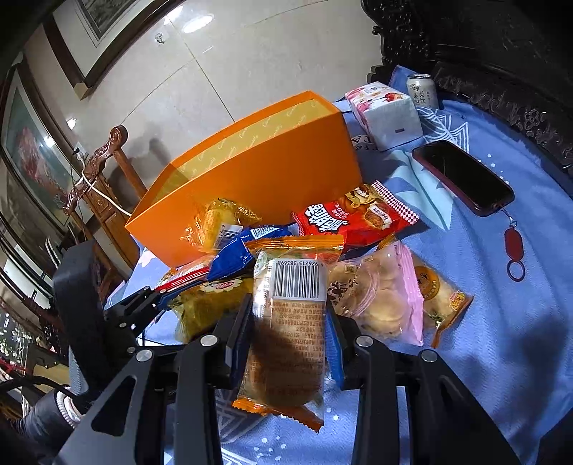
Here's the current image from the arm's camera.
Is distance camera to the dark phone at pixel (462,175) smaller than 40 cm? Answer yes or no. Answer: yes
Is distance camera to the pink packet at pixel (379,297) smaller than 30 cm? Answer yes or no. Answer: yes
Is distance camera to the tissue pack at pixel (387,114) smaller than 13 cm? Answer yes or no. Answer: no
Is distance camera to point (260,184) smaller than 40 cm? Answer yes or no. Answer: yes
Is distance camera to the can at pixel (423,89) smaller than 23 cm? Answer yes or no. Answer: no
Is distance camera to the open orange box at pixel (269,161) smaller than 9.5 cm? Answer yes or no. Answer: no
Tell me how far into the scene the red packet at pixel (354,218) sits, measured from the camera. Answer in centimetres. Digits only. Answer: 21.1
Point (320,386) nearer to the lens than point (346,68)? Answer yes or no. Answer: yes
